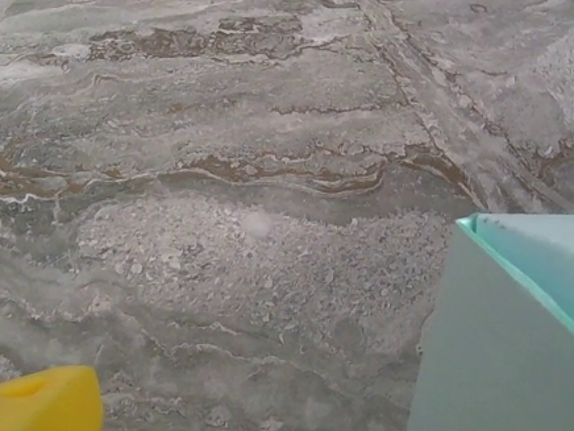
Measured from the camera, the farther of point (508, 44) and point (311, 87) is point (508, 44).
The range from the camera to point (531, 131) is 26.9 cm.
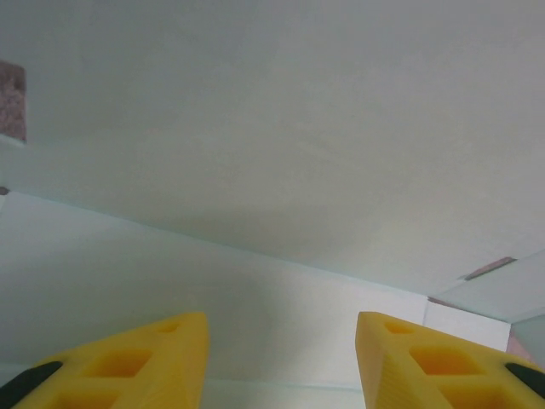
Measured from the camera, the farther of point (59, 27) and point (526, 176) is point (526, 176).
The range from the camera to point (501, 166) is 7.2 cm.
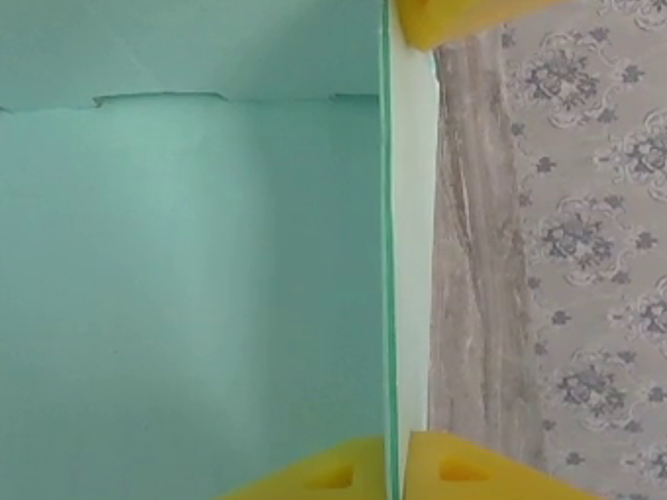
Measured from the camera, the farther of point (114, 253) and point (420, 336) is point (114, 253).
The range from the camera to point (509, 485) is 7.8 cm.
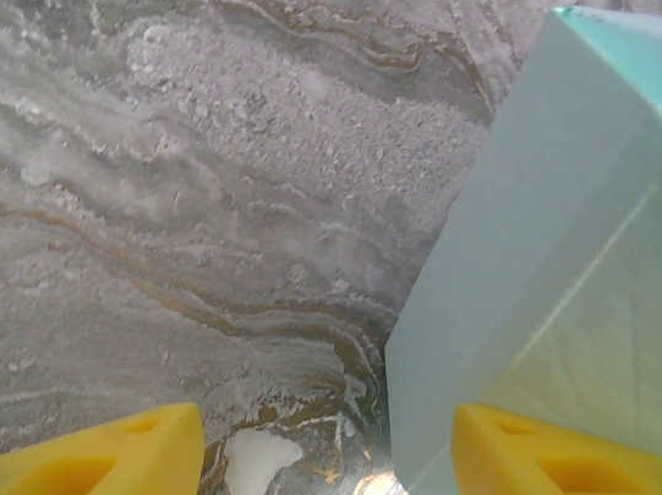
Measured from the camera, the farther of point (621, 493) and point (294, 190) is point (294, 190).
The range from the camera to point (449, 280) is 11.2 cm.
